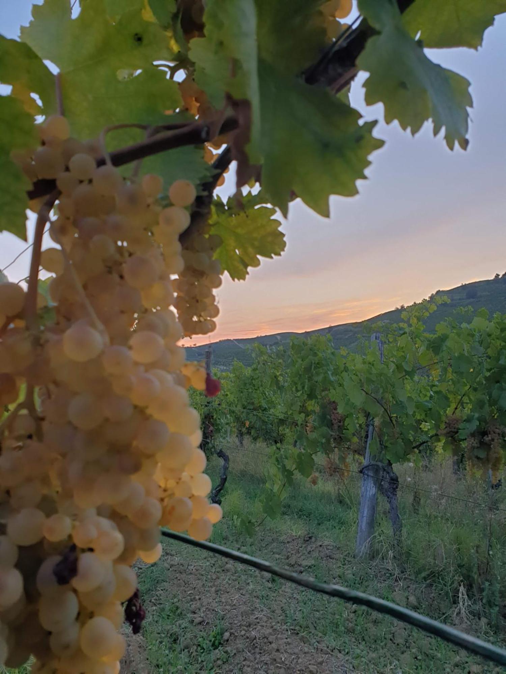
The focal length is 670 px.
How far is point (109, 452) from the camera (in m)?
0.455
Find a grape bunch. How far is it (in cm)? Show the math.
Position in the image: (199, 283)
Edges: (195, 333), (203, 224)
Size in the image = sqrt((203 - 195)^2 + (333 - 224)^2) = 109 px
True size ≈ 11.5 cm
Depth = focal length * true size / size in the image = 670 * 11.5 / 109 = 70.7 cm
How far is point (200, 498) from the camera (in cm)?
54.3
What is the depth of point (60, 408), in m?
0.460
